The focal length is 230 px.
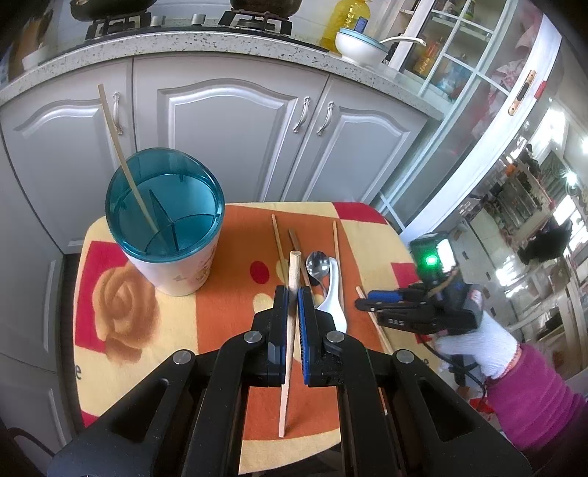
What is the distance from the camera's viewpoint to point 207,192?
22.6 centimetres

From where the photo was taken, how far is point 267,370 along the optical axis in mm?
70

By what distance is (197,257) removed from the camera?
19.2 centimetres

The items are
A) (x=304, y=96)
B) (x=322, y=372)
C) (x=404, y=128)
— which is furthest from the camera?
(x=404, y=128)

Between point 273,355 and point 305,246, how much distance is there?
294 millimetres

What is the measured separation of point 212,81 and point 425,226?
82.9 centimetres

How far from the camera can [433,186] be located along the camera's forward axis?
90.6 centimetres

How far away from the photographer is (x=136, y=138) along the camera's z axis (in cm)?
40.3

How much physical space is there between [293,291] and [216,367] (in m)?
0.071

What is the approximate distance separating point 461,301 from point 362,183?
2.372 ft

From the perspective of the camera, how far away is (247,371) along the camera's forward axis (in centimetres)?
6.8

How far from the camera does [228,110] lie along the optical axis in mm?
443

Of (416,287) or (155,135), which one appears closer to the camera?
(416,287)

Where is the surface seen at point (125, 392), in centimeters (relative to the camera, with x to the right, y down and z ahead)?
(-19.1, 17.5, 16.2)

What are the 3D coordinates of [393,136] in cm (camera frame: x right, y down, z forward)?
(34.9, -35.4, 65.8)

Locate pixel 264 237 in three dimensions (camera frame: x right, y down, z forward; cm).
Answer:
(-4.1, -0.3, 35.2)

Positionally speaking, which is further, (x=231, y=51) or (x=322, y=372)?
(x=231, y=51)

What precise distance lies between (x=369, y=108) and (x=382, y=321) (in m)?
0.571

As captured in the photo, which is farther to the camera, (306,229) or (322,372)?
(306,229)

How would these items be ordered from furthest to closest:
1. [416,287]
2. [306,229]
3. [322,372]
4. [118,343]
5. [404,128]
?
[404,128] > [306,229] > [416,287] > [118,343] > [322,372]

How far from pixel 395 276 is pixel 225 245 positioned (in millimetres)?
306

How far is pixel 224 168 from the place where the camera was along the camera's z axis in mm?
582

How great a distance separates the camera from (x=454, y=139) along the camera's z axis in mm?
653
